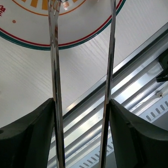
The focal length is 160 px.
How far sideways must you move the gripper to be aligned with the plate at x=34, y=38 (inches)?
2.4 in left, roughly.
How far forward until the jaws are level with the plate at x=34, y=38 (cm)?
It's 9.0 cm.
